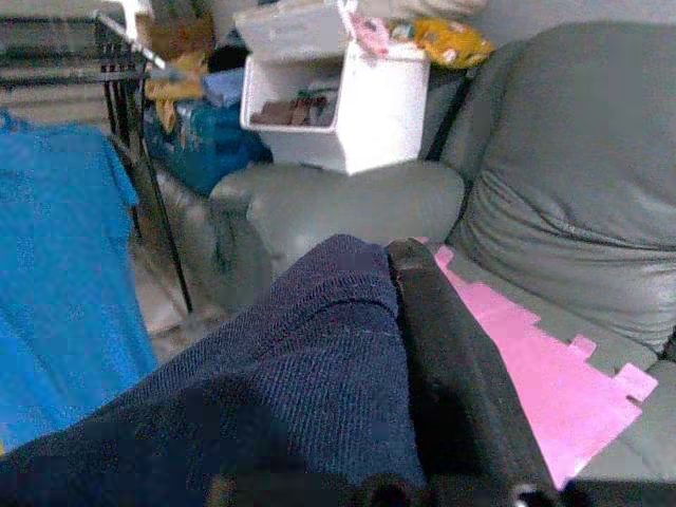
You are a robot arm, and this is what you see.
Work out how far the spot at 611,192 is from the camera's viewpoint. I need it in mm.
about 842 millimeters

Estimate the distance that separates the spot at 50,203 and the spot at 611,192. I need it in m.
about 1.04 meters

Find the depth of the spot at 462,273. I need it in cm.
about 94 centimeters

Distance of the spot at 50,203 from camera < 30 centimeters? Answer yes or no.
no

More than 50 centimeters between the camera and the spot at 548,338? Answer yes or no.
yes

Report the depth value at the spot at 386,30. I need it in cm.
about 100 centimeters

